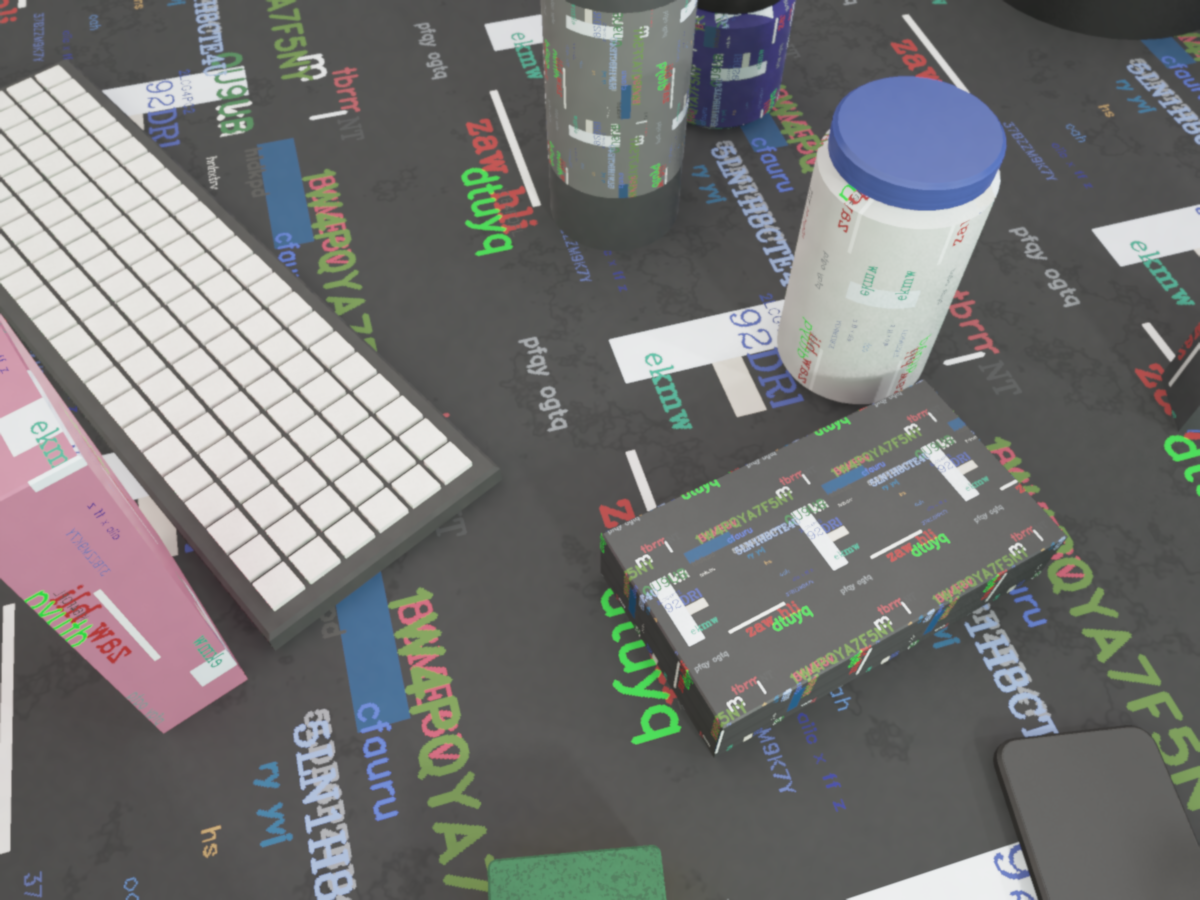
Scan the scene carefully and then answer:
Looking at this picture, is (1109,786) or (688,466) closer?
(1109,786)

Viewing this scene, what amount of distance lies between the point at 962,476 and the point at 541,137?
0.342m

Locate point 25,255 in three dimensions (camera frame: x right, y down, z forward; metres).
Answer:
(-0.316, -0.107, 0.569)

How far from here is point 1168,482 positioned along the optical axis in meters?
0.506

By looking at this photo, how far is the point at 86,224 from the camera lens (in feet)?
1.915

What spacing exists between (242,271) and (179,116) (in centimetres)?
16.9

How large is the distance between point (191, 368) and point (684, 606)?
0.280 m

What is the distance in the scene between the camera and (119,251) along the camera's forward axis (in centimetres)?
56.8

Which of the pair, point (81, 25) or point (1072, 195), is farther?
point (81, 25)

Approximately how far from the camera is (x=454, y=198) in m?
0.617

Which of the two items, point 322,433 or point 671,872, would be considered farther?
point 322,433

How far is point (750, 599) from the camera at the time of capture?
16.87 inches

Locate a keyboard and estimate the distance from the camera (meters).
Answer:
[213, 364], 0.524 meters

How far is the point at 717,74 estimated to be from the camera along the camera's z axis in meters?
0.613

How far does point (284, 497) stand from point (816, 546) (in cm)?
24.5

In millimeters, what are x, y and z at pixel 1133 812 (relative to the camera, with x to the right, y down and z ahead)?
(212, 144, 410)

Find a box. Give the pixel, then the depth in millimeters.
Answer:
[823, 561], 439 millimeters

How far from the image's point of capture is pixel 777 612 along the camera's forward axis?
42.5cm

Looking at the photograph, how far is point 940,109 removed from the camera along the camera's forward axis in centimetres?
43.6
